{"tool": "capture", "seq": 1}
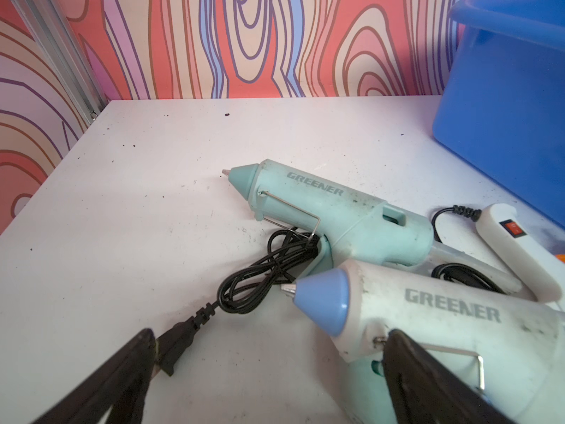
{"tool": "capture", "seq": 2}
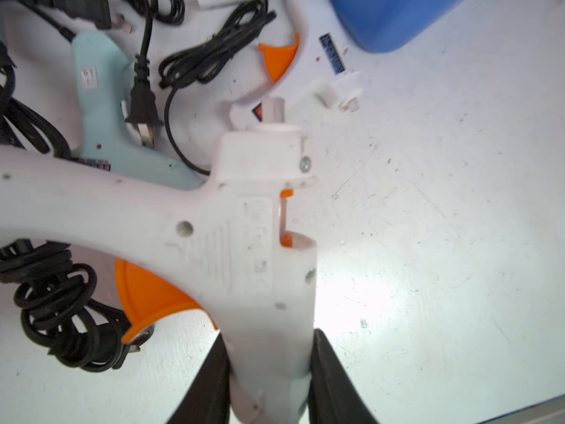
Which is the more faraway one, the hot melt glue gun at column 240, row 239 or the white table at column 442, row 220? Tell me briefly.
Probably the white table.
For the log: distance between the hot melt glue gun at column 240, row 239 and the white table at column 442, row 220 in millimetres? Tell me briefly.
Looks like 208 mm.
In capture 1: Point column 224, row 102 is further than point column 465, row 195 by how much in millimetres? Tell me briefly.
Close to 111 mm.
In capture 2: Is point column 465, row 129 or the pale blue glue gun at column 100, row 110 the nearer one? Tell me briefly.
Going with the pale blue glue gun at column 100, row 110.
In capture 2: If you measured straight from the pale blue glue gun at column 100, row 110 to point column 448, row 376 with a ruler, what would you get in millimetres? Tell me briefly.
Around 331 mm.
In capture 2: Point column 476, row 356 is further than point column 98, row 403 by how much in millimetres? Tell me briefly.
Point column 476, row 356 is farther by 41 mm.
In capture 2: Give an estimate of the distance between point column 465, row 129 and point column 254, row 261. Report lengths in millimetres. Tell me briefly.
Looks like 237 mm.
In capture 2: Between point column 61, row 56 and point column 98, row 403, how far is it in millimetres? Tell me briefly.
About 250 mm apart.
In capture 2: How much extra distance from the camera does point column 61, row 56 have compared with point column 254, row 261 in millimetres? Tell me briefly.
Estimated 108 mm.
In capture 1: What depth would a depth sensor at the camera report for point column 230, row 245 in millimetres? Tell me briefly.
I'd say 211 mm.
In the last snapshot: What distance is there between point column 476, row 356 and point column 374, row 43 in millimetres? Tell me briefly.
The distance is about 256 mm.
